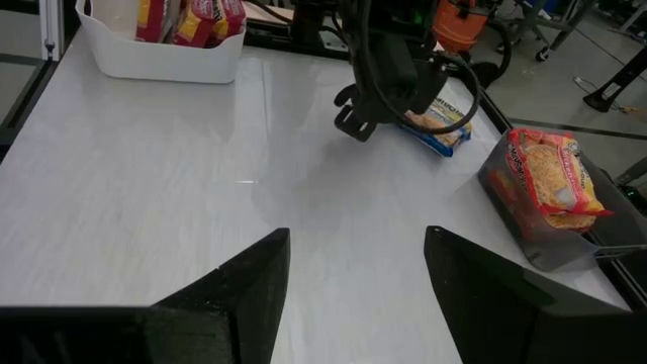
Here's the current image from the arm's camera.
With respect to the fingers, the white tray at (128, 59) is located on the left.
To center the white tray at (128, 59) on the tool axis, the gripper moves 26.2 cm to the left and 5.9 cm up.
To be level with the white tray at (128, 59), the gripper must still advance 34.5 cm.
